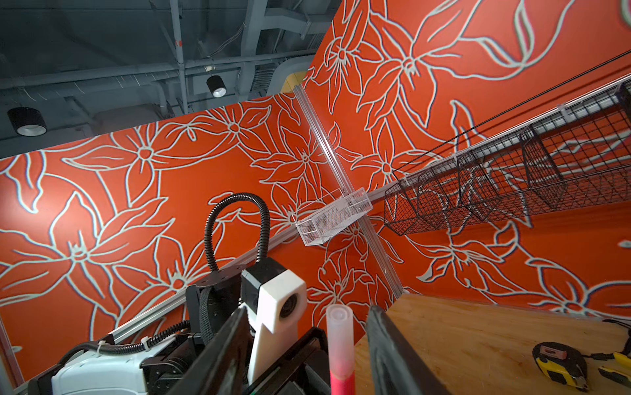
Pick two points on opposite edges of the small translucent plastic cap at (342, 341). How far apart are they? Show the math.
Real size ~ 1.5 cm
Opposite edges: (328, 342), (353, 341)
Apparent size = sqrt((353 - 328)**2 + (342 - 341)**2) = 25 px
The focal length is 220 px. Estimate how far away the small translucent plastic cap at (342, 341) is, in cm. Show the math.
Depth = focal length * real size / apparent size = 220 * 1.5 / 25 = 13.2 cm
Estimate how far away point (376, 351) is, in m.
0.08
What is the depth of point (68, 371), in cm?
28.9
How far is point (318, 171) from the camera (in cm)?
94.8
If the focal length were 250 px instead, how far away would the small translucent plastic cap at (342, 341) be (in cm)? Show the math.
Depth = focal length * real size / apparent size = 250 * 1.5 / 25 = 15.0 cm
